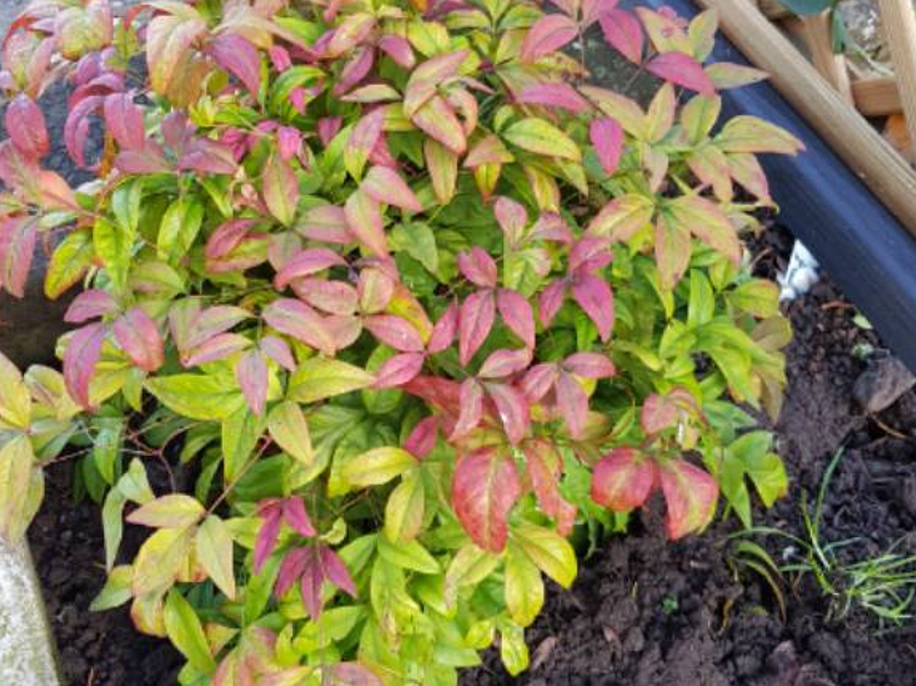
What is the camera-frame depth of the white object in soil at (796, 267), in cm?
214.3
